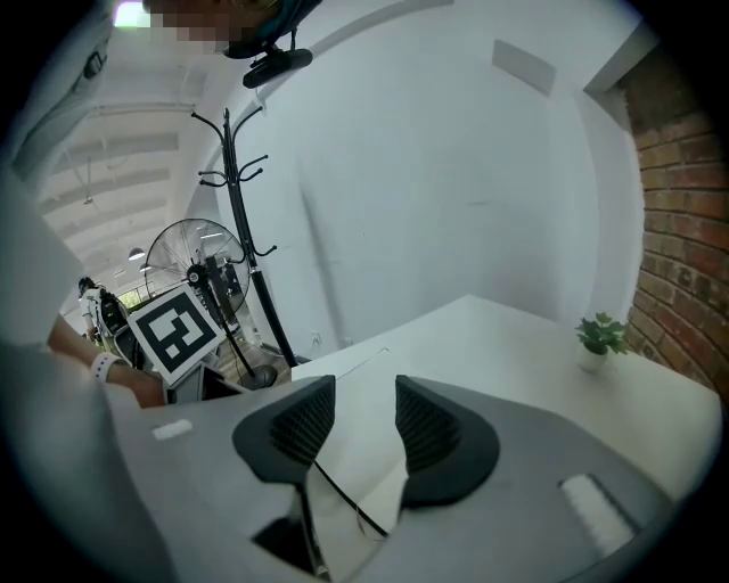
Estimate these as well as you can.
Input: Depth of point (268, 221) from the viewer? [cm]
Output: 104.3 cm
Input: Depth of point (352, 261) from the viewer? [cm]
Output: 84.4 cm
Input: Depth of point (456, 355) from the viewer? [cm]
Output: 31.0 cm
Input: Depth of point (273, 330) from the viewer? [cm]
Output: 75.5 cm
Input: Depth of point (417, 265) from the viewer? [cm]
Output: 69.5 cm
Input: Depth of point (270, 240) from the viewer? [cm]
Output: 109.7 cm
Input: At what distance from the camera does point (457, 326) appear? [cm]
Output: 40.0 cm
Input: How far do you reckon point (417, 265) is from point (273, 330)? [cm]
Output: 72.0 cm
